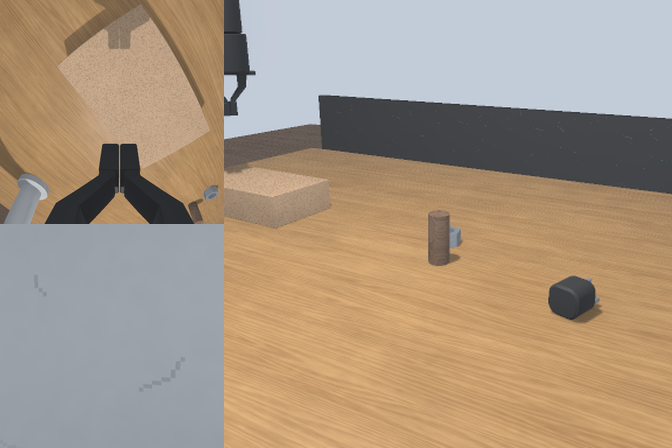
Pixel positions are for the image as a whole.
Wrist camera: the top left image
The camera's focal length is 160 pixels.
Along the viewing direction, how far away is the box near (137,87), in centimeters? Somewhere near 19.6 centimeters.
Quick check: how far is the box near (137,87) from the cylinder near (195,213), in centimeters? approx 40.1 centimeters
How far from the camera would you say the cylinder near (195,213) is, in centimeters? About 34.6 centimeters.
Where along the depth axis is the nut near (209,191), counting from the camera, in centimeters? Somewhere near 34.1 centimeters.
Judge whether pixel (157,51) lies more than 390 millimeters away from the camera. No.
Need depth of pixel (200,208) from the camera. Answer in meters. Maybe 0.404 meters.
